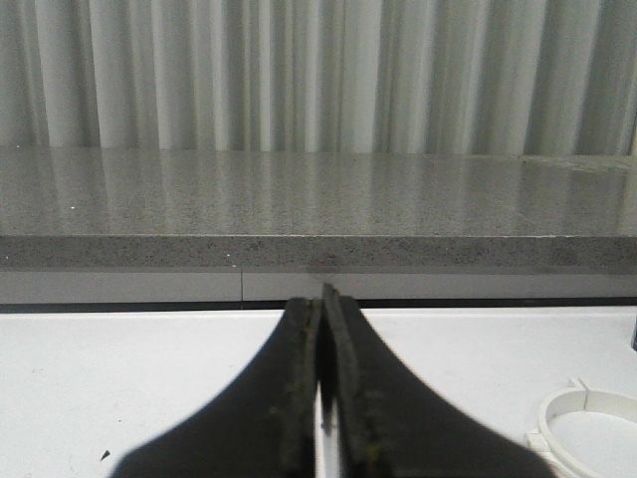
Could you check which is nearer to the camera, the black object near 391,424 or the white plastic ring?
the black object
